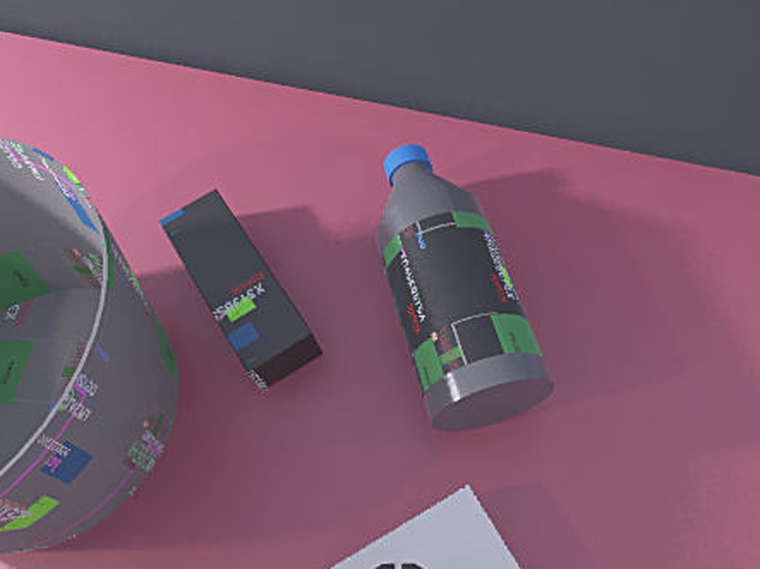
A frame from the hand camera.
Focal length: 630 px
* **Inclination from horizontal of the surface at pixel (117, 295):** 82 deg
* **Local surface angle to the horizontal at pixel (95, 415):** 81 deg
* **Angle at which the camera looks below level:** 60 deg
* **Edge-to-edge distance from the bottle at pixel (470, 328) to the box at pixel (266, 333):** 5.2 centimeters
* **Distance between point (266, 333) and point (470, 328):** 12.7 centimeters
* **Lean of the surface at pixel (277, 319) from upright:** 90 deg
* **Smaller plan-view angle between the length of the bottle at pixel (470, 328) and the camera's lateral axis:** 76 deg
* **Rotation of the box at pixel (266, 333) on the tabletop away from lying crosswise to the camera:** 57 deg
